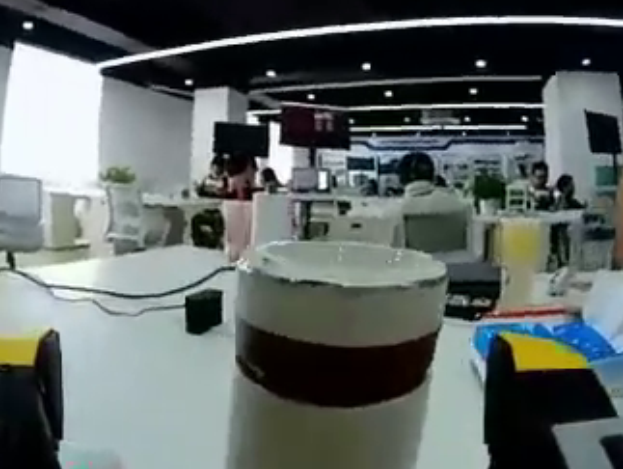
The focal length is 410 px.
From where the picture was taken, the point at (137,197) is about 3490mm away.
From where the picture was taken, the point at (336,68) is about 5655mm away.
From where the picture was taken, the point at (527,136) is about 5268mm away.
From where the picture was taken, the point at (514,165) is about 5335mm away.
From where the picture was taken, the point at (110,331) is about 562mm away.
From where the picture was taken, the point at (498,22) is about 3409mm away.
